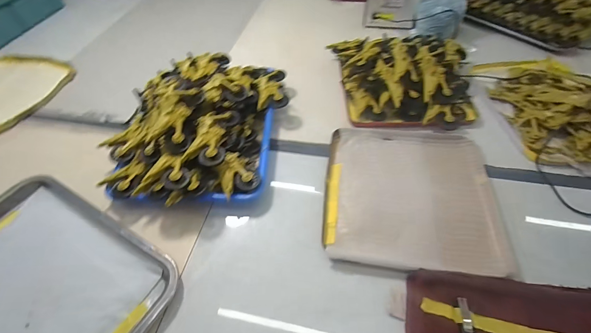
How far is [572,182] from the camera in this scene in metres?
0.453

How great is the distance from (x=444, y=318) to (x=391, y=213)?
14.2 centimetres

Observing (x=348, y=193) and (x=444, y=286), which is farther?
(x=348, y=193)

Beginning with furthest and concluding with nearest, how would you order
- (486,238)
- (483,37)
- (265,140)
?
(483,37) → (265,140) → (486,238)

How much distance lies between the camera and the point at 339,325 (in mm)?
340

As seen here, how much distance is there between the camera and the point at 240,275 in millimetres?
377

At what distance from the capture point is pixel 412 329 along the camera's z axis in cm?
32.7

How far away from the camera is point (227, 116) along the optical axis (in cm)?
47.2

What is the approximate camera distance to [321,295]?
358 millimetres

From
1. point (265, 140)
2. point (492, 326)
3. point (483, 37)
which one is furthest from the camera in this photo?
point (483, 37)

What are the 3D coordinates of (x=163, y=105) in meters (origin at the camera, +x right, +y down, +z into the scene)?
(-0.203, -0.095, 0.439)

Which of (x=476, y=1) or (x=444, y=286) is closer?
(x=444, y=286)

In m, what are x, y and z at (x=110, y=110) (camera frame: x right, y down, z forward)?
(-0.514, -0.156, 0.789)

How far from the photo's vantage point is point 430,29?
66.3 centimetres

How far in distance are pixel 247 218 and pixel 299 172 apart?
12.2cm

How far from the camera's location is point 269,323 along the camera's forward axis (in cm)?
33.5

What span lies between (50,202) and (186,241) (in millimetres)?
241

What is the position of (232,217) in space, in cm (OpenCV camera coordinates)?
(-9.5, 7.7, 43.0)

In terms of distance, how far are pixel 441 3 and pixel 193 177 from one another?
2.115 feet

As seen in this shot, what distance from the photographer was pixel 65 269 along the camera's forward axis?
1.277ft

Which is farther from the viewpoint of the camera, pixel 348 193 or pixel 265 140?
pixel 265 140

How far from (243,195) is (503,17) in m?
0.766

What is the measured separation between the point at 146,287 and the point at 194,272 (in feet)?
0.202
